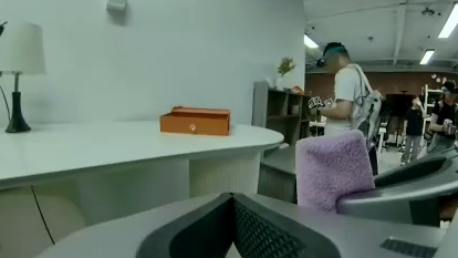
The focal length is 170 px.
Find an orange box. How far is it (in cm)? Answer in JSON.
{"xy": [195, 121], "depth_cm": 55.3}
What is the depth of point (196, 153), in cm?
39.4
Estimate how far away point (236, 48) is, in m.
1.153
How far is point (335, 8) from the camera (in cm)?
222.5
